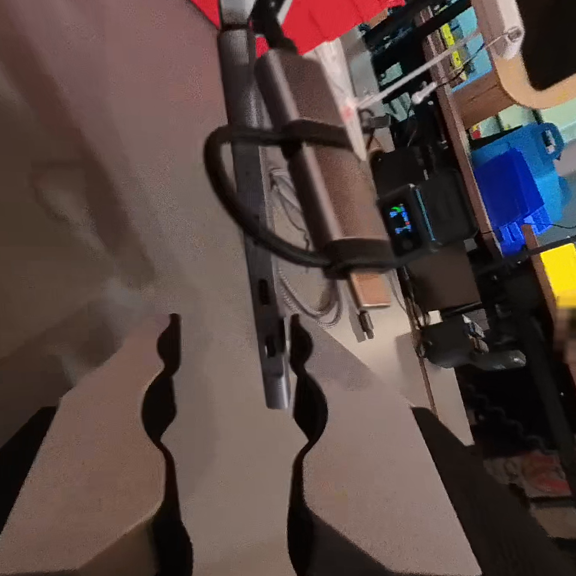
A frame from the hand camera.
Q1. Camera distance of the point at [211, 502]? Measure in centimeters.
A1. 15.9 cm

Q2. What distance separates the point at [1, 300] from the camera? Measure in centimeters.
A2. 11.9 cm

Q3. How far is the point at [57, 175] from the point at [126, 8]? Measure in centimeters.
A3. 12.6 cm

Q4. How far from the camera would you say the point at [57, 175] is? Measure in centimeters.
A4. 15.6 cm

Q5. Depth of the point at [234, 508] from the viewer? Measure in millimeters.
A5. 168 mm

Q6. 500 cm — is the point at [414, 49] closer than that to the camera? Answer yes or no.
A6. yes

